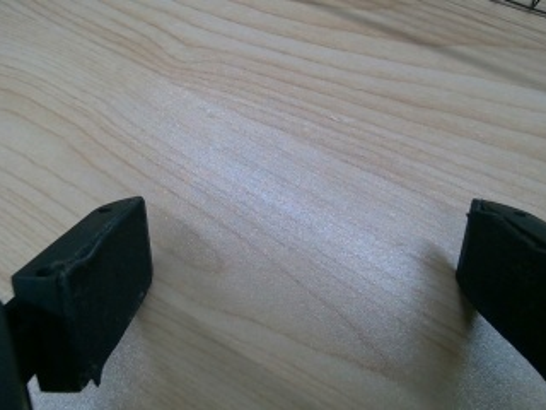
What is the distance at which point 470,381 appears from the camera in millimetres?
89

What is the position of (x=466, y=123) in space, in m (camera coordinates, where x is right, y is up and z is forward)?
(0.064, 0.027, 0.123)

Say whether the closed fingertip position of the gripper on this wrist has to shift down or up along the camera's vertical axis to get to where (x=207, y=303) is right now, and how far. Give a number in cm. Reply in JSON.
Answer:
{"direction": "down", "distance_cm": 1.7}

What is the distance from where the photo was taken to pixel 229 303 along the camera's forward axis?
0.097 metres

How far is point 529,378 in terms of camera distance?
8.9 cm

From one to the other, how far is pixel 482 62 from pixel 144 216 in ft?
0.427

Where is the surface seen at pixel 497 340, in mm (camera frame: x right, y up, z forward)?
(56, -34, 93)

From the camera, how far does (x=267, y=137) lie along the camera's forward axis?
0.120 meters

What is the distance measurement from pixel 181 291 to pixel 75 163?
55 millimetres

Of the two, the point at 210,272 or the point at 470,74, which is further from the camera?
the point at 470,74

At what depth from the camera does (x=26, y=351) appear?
0.058m

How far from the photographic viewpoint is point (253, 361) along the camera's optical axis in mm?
90

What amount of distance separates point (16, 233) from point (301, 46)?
4.45 inches

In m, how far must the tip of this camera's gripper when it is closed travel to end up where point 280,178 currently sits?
0.018

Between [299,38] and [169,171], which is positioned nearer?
[169,171]

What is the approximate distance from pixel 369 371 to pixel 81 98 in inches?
4.91

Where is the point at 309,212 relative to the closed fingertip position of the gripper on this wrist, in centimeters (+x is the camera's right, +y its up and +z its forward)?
(0.2, 0.6, -0.4)

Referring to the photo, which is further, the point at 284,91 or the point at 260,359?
the point at 284,91

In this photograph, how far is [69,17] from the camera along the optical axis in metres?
0.146

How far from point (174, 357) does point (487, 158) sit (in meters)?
0.109

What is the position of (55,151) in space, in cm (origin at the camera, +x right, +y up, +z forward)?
(-7.0, 1.7, 11.8)

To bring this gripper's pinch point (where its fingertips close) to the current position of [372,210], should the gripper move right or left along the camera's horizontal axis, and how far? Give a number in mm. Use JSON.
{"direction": "right", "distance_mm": 21}

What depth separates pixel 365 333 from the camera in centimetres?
9.3

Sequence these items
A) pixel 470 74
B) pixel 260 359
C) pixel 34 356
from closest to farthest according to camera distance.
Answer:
1. pixel 34 356
2. pixel 260 359
3. pixel 470 74

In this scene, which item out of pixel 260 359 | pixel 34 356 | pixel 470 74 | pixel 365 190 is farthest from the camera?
pixel 470 74

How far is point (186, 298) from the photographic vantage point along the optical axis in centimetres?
9.7

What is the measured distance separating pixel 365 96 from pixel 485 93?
0.138 ft
